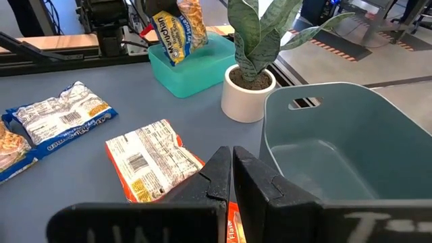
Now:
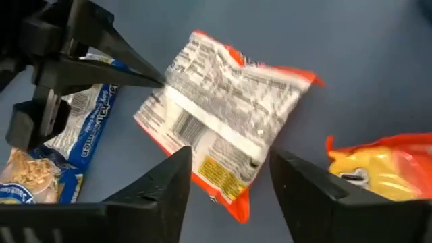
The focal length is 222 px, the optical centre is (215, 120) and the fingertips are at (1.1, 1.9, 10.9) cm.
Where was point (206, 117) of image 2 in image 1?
[150, 160]
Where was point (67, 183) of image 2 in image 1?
[25, 159]
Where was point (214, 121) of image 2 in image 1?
[153, 163]
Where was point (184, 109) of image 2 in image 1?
[140, 152]
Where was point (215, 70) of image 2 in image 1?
[166, 141]
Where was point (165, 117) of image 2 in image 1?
[126, 150]
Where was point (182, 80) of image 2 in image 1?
[146, 137]
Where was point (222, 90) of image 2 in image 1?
[164, 151]
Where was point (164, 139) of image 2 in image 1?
[119, 161]
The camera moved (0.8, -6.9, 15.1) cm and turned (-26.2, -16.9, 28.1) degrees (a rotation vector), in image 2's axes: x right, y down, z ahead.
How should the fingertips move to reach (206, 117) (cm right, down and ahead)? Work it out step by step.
In image 1: (150, 160)
Lens distortion: small
With the camera's turn undone = (150, 160) rotated by (26.2, 16.9, -28.1) degrees = (217, 70)
Shift in y = 70 - 117 = -47 px
Pixels from centre = 70 - 120 = -50 px
Depth = (focal length * move down - pixels from centre * move ahead) / shift = (222 * (-6.9) - (-50) * 15.1) / (-47) = (-1531.8 - (-755)) / (-47) = -776.8 / (-47) = 16.5 cm
Right of the camera = (x - centre x) * depth / focal length = (206 - 215) * 16.5 / 222 = -0.7 cm
Down from the camera = (y - centre y) * depth / focal length = (117 - 120) * 16.5 / 222 = -0.2 cm
Offset = (right, down, depth) - fingertips = (-0.7, -0.2, 16.5) - (1.1, 1.9, 10.9) = (-1.8, -2.1, 5.6) cm
Would the fingertips close on that exact spot? no
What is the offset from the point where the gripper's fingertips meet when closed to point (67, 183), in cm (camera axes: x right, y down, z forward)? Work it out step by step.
In image 1: (25, 159)
Lens distortion: small
With the camera's turn undone = (25, 159) rotated by (26.2, 16.9, -28.1) degrees = (131, 116)
Shift in y = 116 - 183 = -67 px
Pixels from centre = 116 - 120 = -4 px
Depth = (focal length * move down - pixels from centre * move ahead) / shift = (222 * (-6.9) - (-4) * 15.1) / (-67) = (-1531.8 - (-60.4)) / (-67) = -1471.4 / (-67) = 22.0 cm
Right of the camera ≈ -14.9 cm
Down from the camera ≈ 6.3 cm
Offset = (right, down, depth) - fingertips = (-14.9, 6.3, 22.0) - (1.1, 1.9, 10.9) = (-16.0, 4.4, 11.1) cm
Would the fingertips close on that exact spot? no
